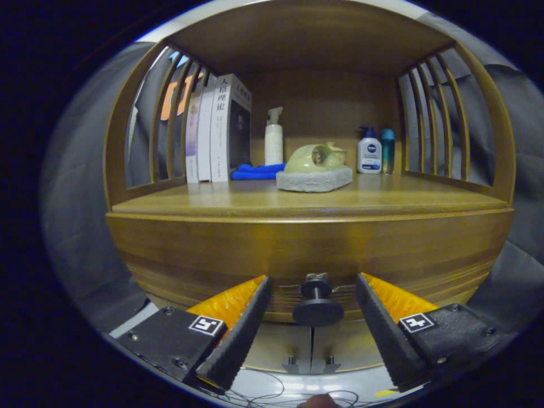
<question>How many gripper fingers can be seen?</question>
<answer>Two</answer>
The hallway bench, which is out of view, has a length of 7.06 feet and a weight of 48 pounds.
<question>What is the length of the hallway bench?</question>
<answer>The hallway bench is 7.06 feet long.</answer>
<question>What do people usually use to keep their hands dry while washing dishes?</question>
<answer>Rubber gloves</answer>
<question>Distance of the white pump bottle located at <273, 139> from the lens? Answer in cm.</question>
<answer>41 centimeters</answer>
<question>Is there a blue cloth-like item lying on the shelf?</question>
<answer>Yes, a blue cloth-like item is lying on the shelf.</answer>
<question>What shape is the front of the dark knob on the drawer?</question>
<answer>Round</answer>
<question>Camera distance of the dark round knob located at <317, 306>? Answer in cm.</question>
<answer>10 centimeters</answer>
